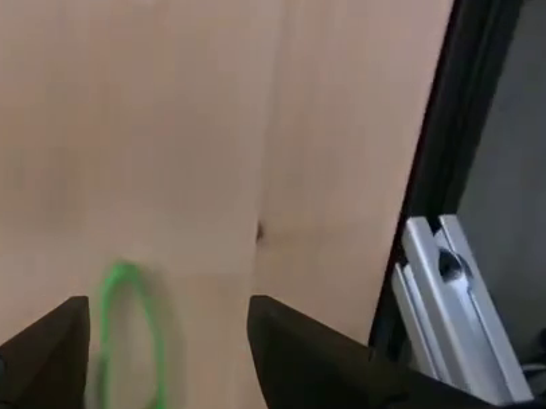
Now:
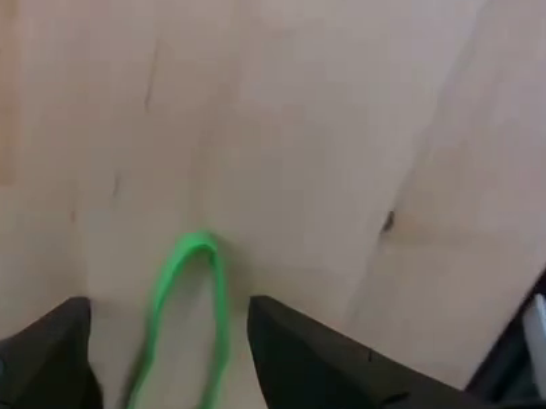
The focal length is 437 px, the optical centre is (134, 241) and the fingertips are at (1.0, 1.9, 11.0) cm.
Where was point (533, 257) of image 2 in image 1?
[382, 233]
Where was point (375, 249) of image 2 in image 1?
[256, 253]
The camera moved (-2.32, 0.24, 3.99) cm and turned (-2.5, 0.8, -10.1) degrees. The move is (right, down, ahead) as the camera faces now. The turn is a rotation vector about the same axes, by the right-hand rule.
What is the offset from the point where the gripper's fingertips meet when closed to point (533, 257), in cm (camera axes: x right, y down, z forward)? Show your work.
In image 1: (382, 233)
Lens distortion: small
With the camera's turn undone = (382, 233) rotated by (2.5, -0.8, 10.1) degrees = (373, 257)
Disparity in x = 373 - 533 = -160 px
Pixels from centre = 373 - 134 = 239 px
Depth = (focal length * move right - pixels from centre * move ahead) / disparity = (437 * (-2.32) - 239 * 3.99) / (-160) = (-1013.84 - 953.61) / (-160) = -1967.45 / (-160) = 12.3 cm
Right of the camera: about 11.4 cm
Down from the camera: about 0.5 cm
Offset = (right, down, depth) - fingertips = (11.4, 0.5, 12.3) - (1.0, 1.9, 11.0) = (10.4, -1.4, 1.3) cm
Is that point where the fingertips would close? no
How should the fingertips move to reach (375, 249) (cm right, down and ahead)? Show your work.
In image 1: (256, 253)
Lens distortion: small
With the camera's turn undone = (256, 253) rotated by (2.5, -0.8, 10.1) degrees = (247, 255)
Disparity in x = 247 - 375 = -128 px
Pixels from centre = 247 - 134 = 113 px
Depth = (focal length * move right - pixels from centre * move ahead) / disparity = (437 * (-2.32) - 113 * 3.99) / (-128) = (-1013.84 - 450.87) / (-128) = -1464.71 / (-128) = 11.4 cm
Right of the camera = (x - centre x) * depth / focal length = (375 - 134) * 11.4 / 437 = 6.3 cm
Down from the camera = (y - centre y) * depth / focal length = (249 - 241) * 11.4 / 437 = 0.2 cm
Offset = (right, down, depth) - fingertips = (6.3, 0.2, 11.4) - (1.0, 1.9, 11.0) = (5.3, -1.7, 0.4) cm
Is that point where the fingertips would close? no
